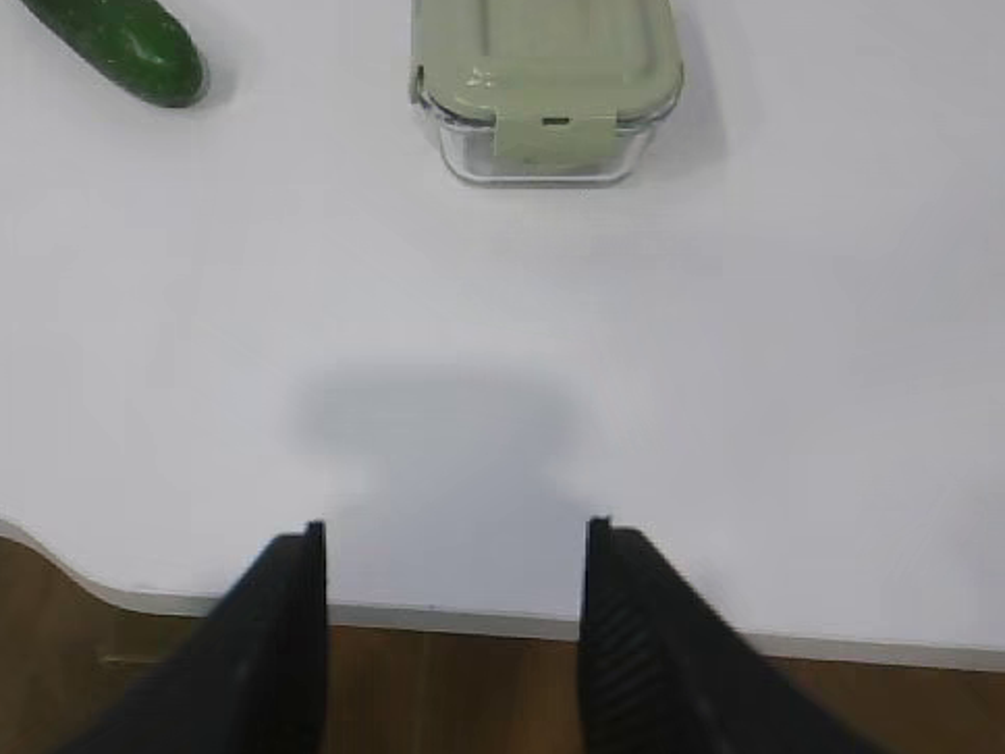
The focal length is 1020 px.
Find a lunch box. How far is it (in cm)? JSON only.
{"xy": [542, 46], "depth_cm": 40.0}
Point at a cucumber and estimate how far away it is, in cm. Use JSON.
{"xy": [92, 11], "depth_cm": 43.9}
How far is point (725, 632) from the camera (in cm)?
9.3
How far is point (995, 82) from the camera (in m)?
0.489
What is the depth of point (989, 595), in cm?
33.7
